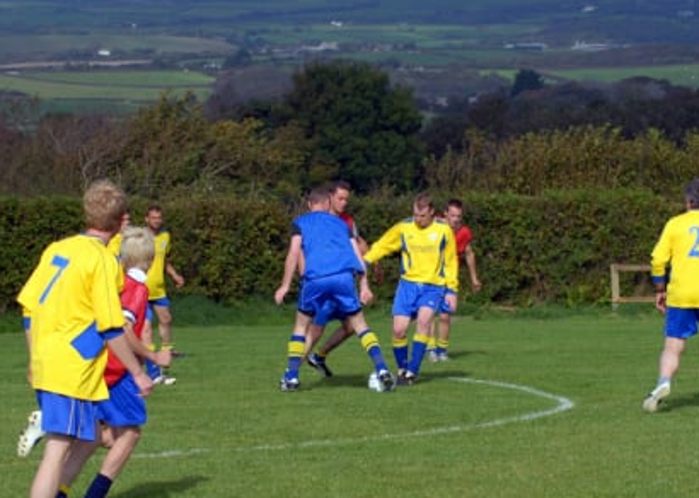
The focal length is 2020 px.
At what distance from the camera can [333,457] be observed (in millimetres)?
15435

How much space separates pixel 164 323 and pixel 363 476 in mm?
11972

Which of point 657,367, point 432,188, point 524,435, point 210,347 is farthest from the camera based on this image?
point 432,188

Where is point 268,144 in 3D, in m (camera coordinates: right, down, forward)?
(-2.82, -3.65, 70.64)

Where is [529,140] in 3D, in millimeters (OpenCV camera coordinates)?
(5080, -3055, 57167)

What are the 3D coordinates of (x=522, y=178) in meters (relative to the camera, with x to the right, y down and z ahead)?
(4.71, -1.92, 55.03)

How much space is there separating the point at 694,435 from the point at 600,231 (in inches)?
927

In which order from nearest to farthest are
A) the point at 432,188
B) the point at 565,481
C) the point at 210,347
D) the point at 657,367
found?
1. the point at 565,481
2. the point at 657,367
3. the point at 210,347
4. the point at 432,188

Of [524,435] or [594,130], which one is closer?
[524,435]

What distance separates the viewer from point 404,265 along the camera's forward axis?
22.3 meters

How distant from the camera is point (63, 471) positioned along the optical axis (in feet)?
37.1

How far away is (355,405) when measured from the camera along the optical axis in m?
19.2

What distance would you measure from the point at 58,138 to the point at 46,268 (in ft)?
162

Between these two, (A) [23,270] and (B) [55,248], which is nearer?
(B) [55,248]

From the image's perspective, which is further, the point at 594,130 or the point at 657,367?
the point at 594,130

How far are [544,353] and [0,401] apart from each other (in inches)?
327

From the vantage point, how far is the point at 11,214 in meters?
38.1

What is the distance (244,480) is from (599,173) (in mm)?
41499

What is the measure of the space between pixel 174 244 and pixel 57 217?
7.46ft

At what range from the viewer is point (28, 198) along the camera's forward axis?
1515 inches

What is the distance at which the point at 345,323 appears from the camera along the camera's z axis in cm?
2091

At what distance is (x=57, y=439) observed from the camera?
11.1 meters

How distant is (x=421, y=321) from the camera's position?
71.9ft
